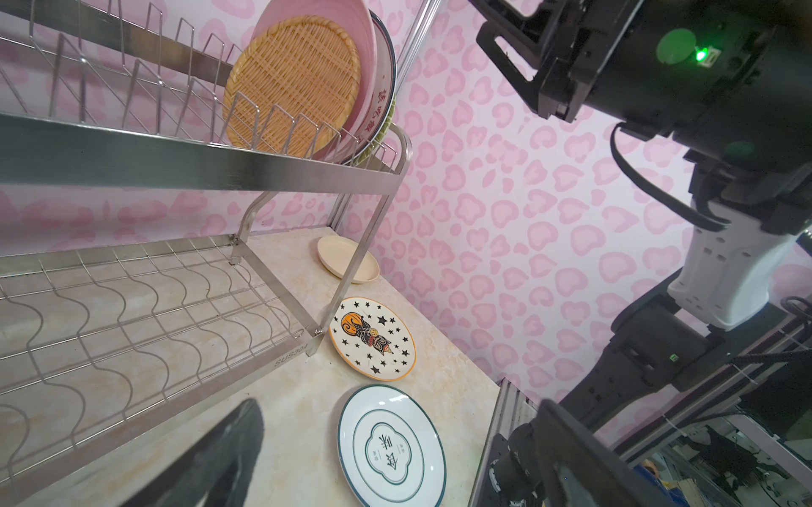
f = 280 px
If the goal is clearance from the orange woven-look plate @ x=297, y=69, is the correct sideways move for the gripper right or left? Right
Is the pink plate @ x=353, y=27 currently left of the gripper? Yep
